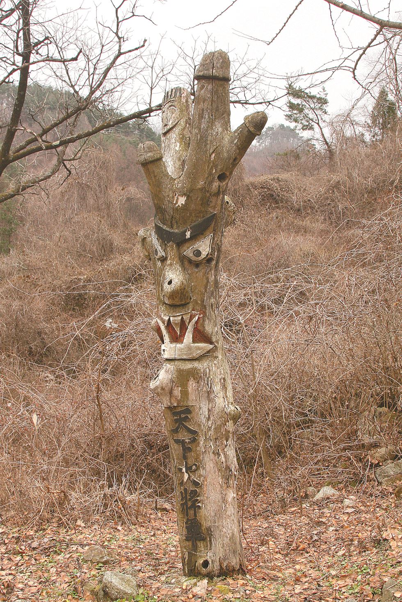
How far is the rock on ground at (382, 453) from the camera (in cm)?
515.2
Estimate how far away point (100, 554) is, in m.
3.987
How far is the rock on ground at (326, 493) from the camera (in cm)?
498.8
